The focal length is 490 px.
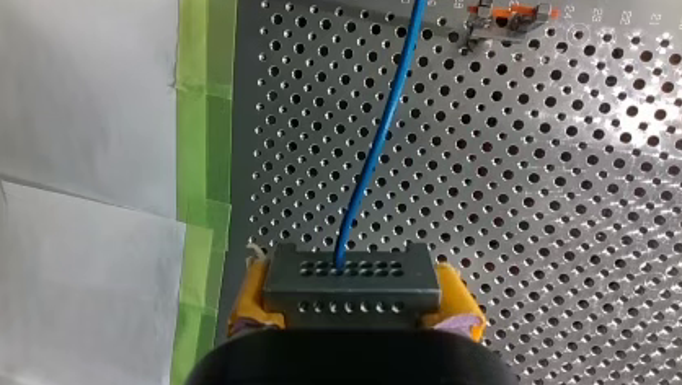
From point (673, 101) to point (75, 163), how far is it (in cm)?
50.7

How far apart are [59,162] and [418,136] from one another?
337 mm

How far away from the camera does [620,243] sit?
39.5 cm

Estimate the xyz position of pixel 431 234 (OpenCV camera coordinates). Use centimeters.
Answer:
(7.8, 3.6, 41.9)

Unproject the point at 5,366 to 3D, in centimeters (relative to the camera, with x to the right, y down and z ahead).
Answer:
(-38.7, 20.1, 56.4)

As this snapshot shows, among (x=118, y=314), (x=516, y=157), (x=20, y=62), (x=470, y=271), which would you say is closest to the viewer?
(x=516, y=157)

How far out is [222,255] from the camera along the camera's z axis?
1.498ft

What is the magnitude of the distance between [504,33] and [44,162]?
1.407 ft

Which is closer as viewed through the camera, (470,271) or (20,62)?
(470,271)

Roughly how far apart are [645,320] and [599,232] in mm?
87

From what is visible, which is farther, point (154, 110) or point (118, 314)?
point (118, 314)

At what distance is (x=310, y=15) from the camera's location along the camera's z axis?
1.299ft

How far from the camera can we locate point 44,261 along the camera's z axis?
50.4 centimetres

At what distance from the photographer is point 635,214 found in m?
0.389

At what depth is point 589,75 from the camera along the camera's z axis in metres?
0.372

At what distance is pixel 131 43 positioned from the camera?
0.426 meters

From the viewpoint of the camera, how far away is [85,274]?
0.498 meters
